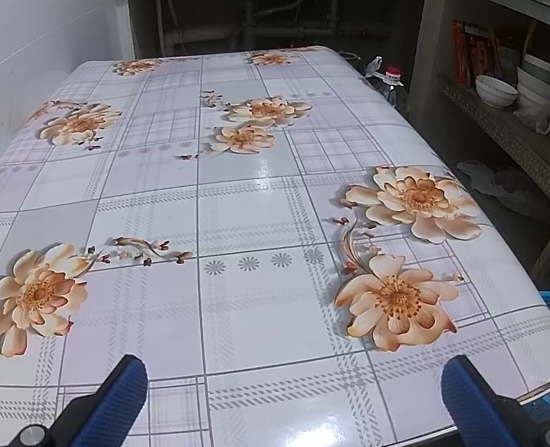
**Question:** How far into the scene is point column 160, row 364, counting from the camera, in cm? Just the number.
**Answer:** 20.1

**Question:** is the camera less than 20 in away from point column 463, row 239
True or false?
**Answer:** true

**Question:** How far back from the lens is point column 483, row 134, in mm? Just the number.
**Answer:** 1139

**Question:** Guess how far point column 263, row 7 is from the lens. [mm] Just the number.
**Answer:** 1278

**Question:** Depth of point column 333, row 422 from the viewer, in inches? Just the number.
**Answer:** 6.9

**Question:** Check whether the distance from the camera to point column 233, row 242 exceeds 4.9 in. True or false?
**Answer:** true

